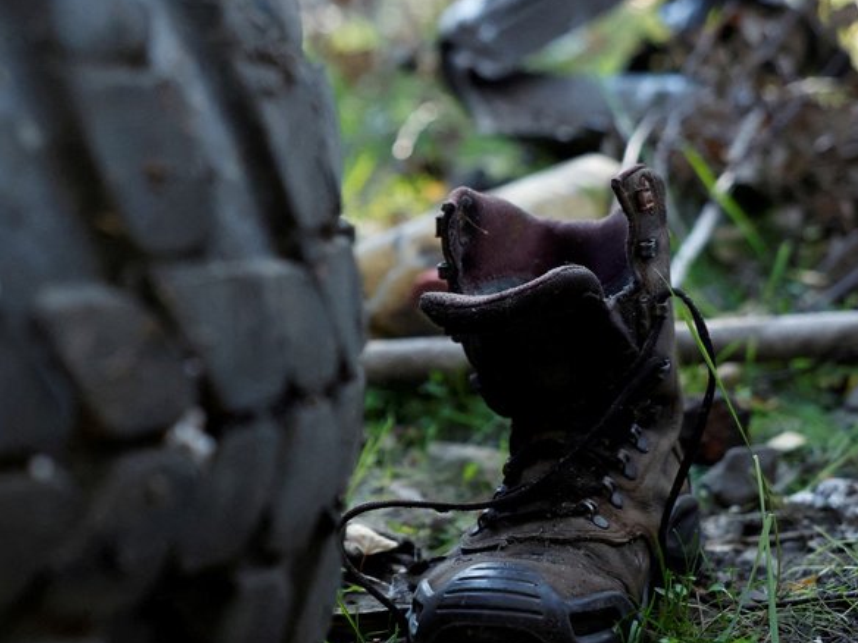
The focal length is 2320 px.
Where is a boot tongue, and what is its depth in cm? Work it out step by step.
Pixel: (541, 347)
Opposite edges: (420, 301), (622, 378)
Span in the image = √((622 − 420)² + (378 − 301)²) = 216 px
True span ≈ 9.8 cm
Distance = focal length × true span / span in the image = 2320 × 9.8 / 216 = 105.3 cm
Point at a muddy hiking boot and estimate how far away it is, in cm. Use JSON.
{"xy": [564, 439], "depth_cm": 107.7}
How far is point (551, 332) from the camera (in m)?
1.051
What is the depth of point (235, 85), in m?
0.788
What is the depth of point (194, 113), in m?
0.769
